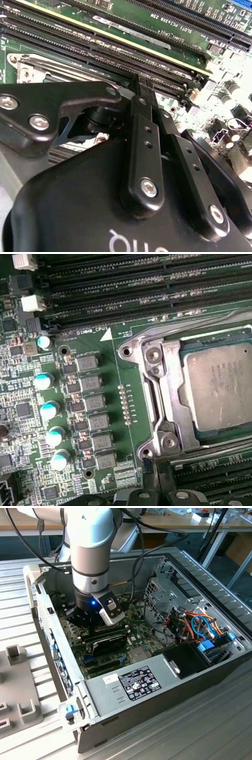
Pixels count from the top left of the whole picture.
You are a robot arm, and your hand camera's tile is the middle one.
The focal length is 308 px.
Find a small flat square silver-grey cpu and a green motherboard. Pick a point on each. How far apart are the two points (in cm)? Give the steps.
Small flat square silver-grey cpu: pixel (226, 385), depth ≈ 16.3 cm
Green motherboard: pixel (11, 411), depth ≈ 16.1 cm
Difference across the image ≈ 11.5 cm
Depth difference = 16.3 - 16.1 = 0.2 cm
Total distance = √(difference across the image² + depth difference²) = √(11.5² + 0.2²) = 11.5 cm
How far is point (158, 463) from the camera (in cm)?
15.7
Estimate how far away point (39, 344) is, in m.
0.154
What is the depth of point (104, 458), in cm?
15.8
